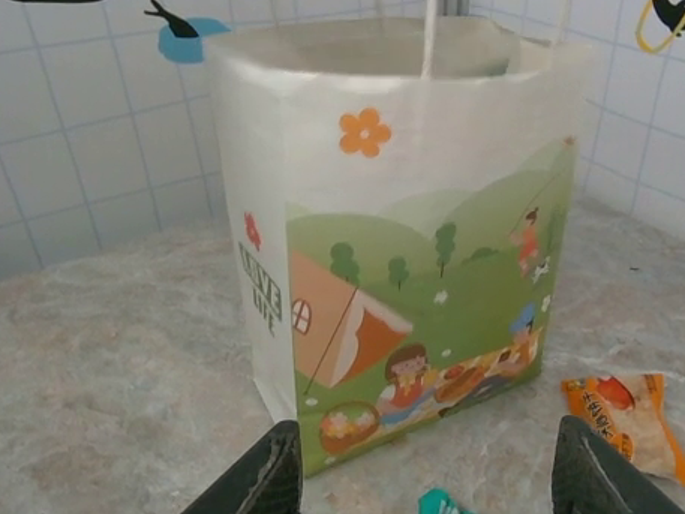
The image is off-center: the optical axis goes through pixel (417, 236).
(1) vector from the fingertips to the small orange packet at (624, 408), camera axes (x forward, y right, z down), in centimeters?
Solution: (32.9, 14.8, 9.0)
